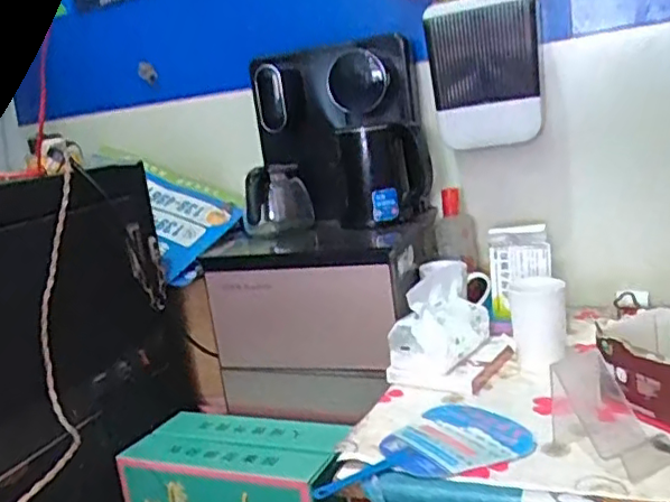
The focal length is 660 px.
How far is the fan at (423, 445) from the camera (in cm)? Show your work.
Opposite edges: (311, 493), (533, 435)
Real size ≈ 26.5 cm
Size in pixels = sqrt((533 - 311)^2 + (493 - 435)^2) = 229 px
Distance = focal length * real size / size in pixels = 660 * 26.5 / 229 = 76.4 cm
